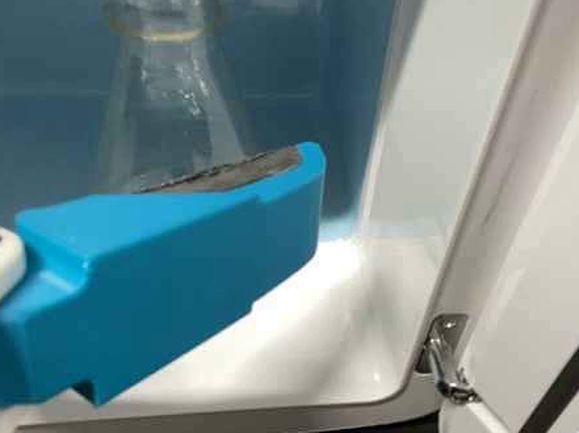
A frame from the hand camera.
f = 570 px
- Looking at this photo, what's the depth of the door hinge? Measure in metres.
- About 0.186 meters.
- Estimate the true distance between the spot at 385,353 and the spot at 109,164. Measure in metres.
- roughly 0.125 meters
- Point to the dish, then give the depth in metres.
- I don't see the dish anywhere in the frame.
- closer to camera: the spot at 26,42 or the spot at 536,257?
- Looks like the spot at 536,257.
